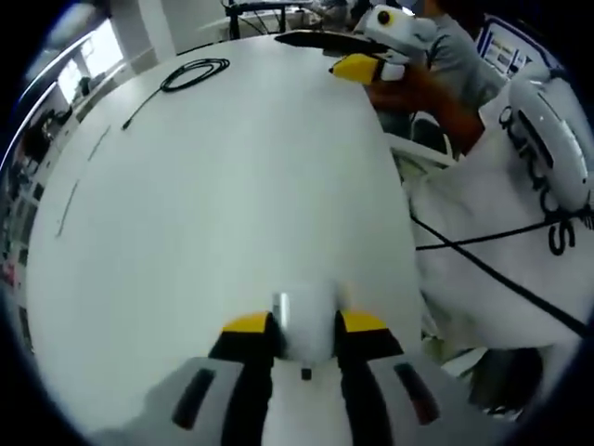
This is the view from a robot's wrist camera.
Prompt: Depth to the spot at pixel (x=162, y=127), please. (Unit: millimeters) Number only.
Response: 217

Prompt: Tell me if the spot at pixel (x=237, y=215) is beyond 290 mm from the camera. Return a boolean.
Response: False

Prompt: How far is the spot at pixel (x=146, y=217) located from the spot at pixel (x=284, y=342) in millimeters? Number only.
Response: 180

